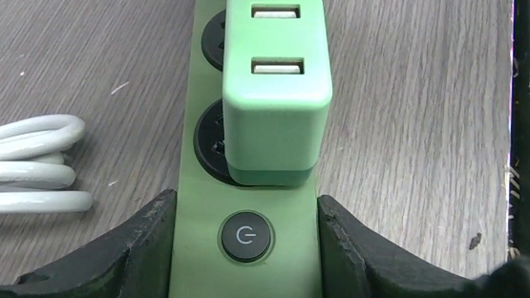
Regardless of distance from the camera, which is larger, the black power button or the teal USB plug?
the teal USB plug
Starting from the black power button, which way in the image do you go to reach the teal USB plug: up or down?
up
